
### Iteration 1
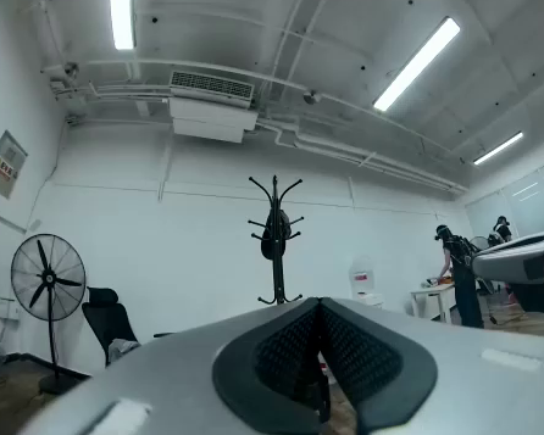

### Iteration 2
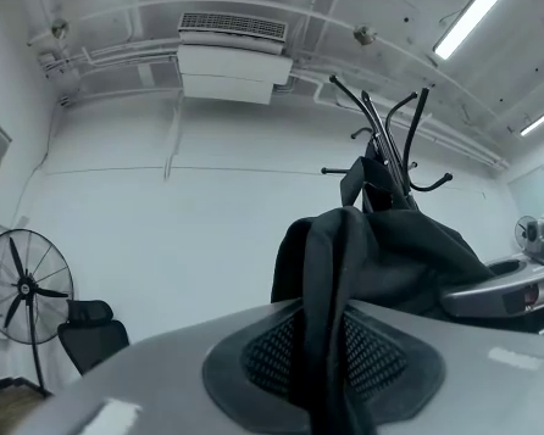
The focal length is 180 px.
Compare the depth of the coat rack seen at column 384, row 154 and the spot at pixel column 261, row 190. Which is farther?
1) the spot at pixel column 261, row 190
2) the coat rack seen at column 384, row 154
1
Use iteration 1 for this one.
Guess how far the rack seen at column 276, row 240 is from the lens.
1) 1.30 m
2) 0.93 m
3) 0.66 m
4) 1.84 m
2
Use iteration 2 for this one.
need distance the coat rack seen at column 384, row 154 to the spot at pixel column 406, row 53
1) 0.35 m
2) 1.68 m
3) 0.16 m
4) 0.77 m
2
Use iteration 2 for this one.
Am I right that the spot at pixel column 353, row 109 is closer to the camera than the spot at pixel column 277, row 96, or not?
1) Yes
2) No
1
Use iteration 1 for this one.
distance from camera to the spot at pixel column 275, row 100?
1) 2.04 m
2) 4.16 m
1
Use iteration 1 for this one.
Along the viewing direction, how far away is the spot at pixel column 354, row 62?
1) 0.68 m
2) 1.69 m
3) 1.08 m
2
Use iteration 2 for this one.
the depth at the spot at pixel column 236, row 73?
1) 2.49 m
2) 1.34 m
2
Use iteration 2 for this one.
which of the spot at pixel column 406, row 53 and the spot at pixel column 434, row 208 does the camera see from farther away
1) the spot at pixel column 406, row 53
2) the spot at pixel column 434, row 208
2
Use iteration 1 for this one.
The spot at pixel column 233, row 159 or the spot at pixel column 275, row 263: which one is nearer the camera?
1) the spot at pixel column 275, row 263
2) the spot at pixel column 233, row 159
1
